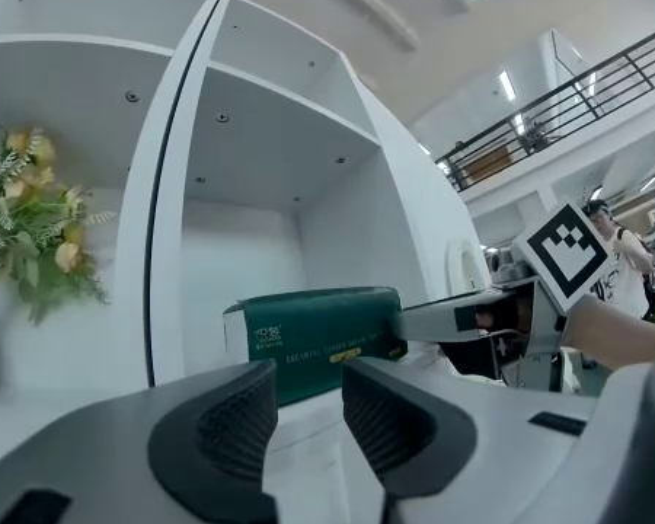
10 centimeters — is the spot at (242, 76) closer than that to the camera?
=> Nope
the depth at the spot at (256, 169) in cm? Leave out the unit.
=> 31.3
What's the camera depth reading for the spot at (296, 318) in cm? Leave out the unit.
=> 14.9
Along the viewing direction, how far away is the spot at (211, 354) in cm? Leave out the unit.
=> 29.5
